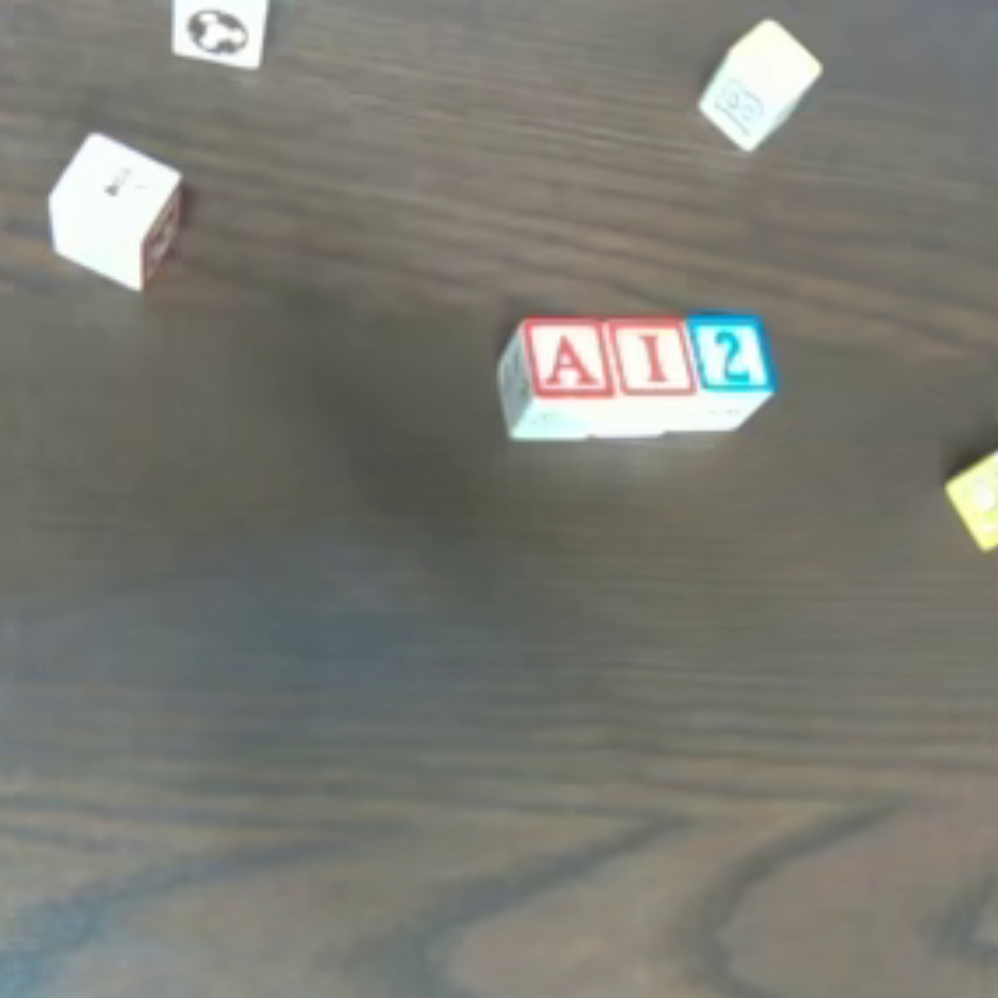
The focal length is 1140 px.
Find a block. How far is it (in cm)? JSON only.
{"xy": [117, 197], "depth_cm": 35.0}
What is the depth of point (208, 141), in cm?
39.9
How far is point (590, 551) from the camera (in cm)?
39.2
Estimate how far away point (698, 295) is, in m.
0.435
